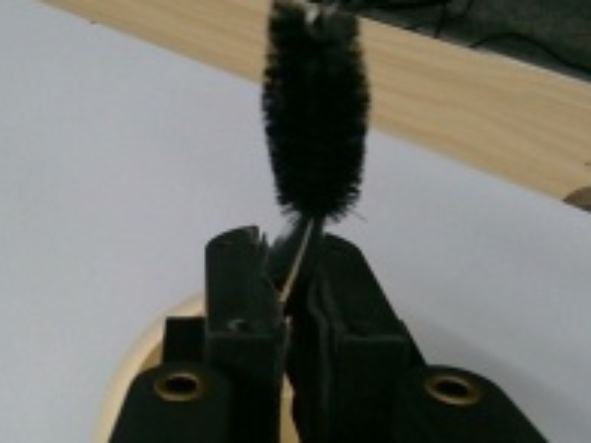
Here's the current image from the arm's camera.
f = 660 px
From where the camera sits, does the surface at (535, 97) lie nearer than the surface at (529, 308)?
=> no
Estimate depth: the surface at (529, 55).
=> 129.0 centimetres
What distance is the surface at (559, 188) from the camera at?
=> 35.4 centimetres
Please tell me the depth of the surface at (384, 4) as seen from the camera.
=> 142.2 centimetres
Can you tell if the surface at (589, 215) is more than 75 centimetres away from the camera?
=> no
Estimate depth: the surface at (456, 333).
=> 29.5 centimetres
